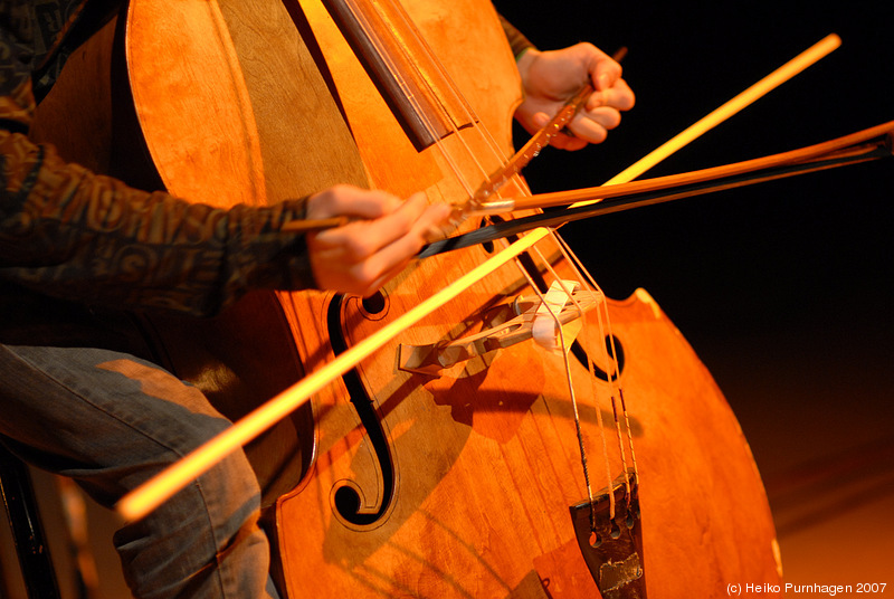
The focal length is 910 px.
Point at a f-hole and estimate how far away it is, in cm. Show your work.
Location: (373, 431)
Edge pixels: (342, 295), (371, 523)
Size in pixels = sqrt((371 - 342)^2 + (523 - 295)^2) = 230 px
Actual size: about 19.0 cm
Distance = focal length * actual size / size in pixels = 910 * 19.0 / 230 = 75.2 cm
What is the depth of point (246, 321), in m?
0.78
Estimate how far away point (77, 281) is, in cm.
61.2
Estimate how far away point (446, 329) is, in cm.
78.9
